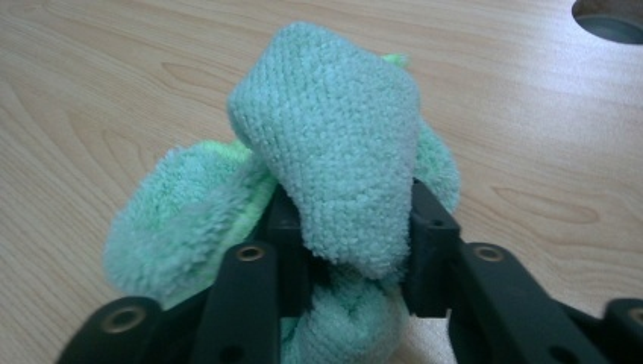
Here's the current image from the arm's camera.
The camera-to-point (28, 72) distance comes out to 21.3 cm.
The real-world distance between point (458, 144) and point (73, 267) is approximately 17.1 cm.
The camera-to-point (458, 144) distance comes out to 14.5 cm.
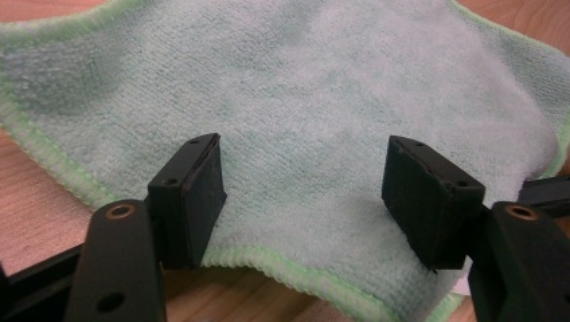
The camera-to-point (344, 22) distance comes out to 17.0 cm.
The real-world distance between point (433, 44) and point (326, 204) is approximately 15.0 cm.
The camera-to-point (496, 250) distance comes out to 6.2 cm.
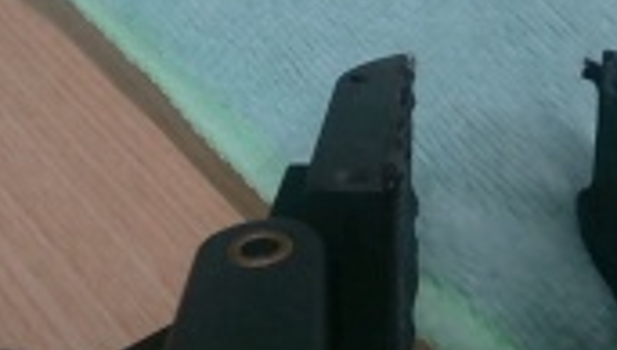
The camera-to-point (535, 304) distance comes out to 9.7 cm.
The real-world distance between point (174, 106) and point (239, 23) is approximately 1.8 cm.
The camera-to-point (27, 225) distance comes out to 12.5 cm.
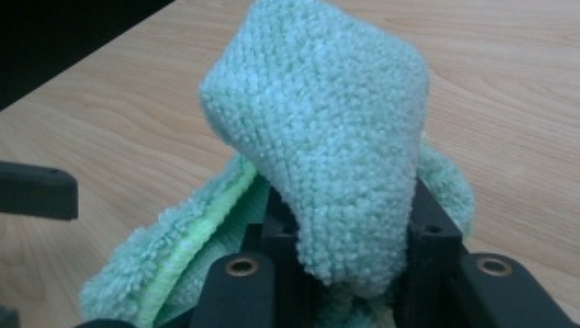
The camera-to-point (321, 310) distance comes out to 8.4 cm.
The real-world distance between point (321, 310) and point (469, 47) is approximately 22.4 cm.
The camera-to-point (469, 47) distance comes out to 25.1 cm.
